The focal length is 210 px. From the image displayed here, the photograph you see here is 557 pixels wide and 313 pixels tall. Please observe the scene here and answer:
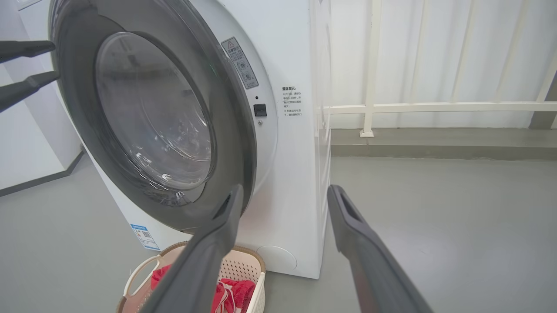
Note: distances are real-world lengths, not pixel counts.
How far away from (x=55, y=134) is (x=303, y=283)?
6.428ft

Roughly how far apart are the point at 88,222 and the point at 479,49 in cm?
200.6

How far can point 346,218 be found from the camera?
0.08 metres

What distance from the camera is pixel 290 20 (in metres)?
0.29

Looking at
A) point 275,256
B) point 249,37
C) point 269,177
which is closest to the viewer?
point 249,37

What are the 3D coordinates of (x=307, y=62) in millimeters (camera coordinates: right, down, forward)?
(43, -166, 310)

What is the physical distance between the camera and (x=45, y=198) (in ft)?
4.09

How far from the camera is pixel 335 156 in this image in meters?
1.22

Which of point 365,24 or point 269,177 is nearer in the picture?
point 269,177

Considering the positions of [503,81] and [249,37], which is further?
[503,81]

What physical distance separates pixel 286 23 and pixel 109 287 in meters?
0.85

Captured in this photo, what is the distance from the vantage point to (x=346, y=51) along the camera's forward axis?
3.635 ft

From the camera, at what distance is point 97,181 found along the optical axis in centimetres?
137.2

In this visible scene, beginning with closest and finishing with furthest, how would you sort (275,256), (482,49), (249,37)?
(249,37) < (275,256) < (482,49)

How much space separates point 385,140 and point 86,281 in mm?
1421

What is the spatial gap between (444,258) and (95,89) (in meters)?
0.98

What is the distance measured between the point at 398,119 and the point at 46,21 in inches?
57.17

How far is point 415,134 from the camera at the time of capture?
1182 mm

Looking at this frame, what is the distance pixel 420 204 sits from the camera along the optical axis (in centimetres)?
81.4

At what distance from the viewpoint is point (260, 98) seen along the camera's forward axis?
37.4 cm

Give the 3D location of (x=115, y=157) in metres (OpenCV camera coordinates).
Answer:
(-0.387, -0.043, 0.502)

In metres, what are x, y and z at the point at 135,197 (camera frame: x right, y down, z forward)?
(-0.353, 0.054, 0.526)

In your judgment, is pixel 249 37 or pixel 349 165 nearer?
pixel 249 37
